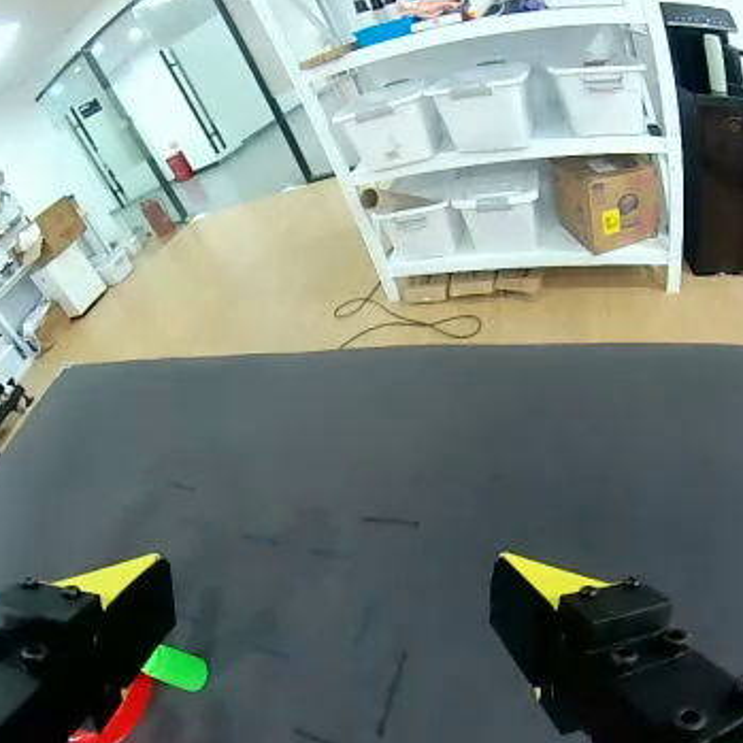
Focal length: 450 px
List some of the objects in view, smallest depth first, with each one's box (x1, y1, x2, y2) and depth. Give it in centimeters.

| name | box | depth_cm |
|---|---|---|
| green plastic cup | [143, 645, 209, 692] | 24.8 |
| white storage bin | [547, 64, 645, 136] | 85.6 |
| white storage bin | [426, 62, 532, 151] | 99.7 |
| white metal shelf | [349, 121, 668, 185] | 102.2 |
| cardboard box | [551, 155, 662, 253] | 107.8 |
| white storage bin | [332, 81, 436, 170] | 112.8 |
| white storage bin | [451, 166, 539, 253] | 125.9 |
| white metal shelf | [387, 217, 668, 277] | 129.8 |
| cardboard box | [494, 268, 543, 296] | 140.3 |
| white storage bin | [370, 179, 460, 260] | 141.2 |
| cardboard box | [449, 270, 494, 298] | 150.7 |
| cardboard box | [398, 275, 449, 304] | 161.7 |
| cardboard box | [36, 196, 85, 260] | 323.4 |

